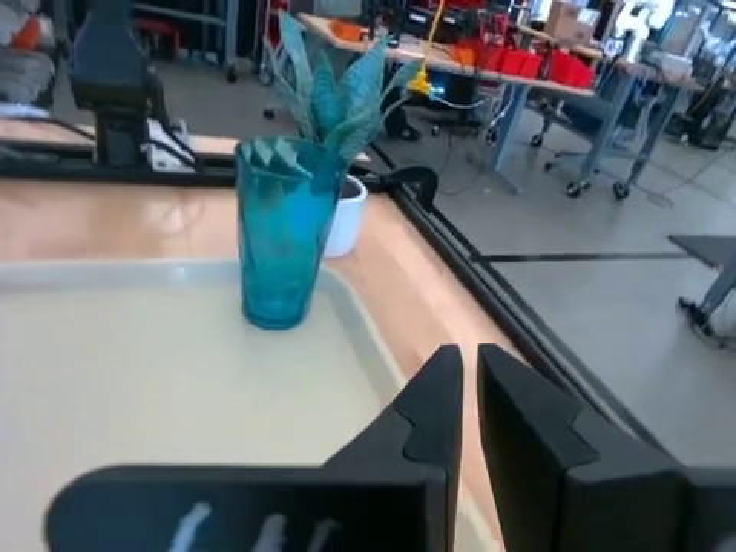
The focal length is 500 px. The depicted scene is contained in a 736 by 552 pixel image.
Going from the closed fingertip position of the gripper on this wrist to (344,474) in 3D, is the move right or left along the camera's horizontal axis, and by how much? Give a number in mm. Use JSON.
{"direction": "left", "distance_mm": 24}

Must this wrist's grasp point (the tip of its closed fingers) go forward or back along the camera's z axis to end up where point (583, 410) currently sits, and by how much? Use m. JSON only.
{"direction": "back", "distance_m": 0.038}

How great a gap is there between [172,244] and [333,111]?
0.712ft

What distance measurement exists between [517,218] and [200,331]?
2706mm

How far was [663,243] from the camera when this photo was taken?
3.00m

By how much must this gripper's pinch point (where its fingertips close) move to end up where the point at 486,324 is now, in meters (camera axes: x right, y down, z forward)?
(0.106, 0.033, 0.411)

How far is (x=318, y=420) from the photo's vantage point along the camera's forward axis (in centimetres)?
37.4

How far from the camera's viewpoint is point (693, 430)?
1.63 metres

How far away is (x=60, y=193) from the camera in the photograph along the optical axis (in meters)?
0.57

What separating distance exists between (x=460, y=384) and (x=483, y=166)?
3698 millimetres

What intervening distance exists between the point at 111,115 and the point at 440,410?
24.91 inches

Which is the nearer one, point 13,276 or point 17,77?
point 13,276

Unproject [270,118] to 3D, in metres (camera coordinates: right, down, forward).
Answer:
(-0.638, -1.050, 3.377)

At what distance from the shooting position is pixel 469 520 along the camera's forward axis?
0.32 m

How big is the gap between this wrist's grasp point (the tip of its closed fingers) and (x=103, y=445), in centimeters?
30.7

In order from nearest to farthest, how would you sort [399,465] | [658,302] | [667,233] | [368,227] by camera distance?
[399,465] < [368,227] < [658,302] < [667,233]

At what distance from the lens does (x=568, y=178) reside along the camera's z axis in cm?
373.4

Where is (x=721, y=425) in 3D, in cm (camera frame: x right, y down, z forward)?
(129.7, 55.0, 166.8)

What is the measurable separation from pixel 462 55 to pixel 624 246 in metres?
1.48

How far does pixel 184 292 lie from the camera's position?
47.8 cm

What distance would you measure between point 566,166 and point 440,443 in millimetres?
4329

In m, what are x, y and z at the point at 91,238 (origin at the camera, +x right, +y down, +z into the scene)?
(-0.271, -0.037, 0.516)

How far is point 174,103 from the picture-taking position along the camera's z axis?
327.3 cm

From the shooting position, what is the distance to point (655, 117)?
3.38 m

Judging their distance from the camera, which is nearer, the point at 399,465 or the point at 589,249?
the point at 399,465

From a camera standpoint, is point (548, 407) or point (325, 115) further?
point (325, 115)

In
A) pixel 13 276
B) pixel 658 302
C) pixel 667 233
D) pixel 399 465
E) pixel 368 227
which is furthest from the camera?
pixel 667 233
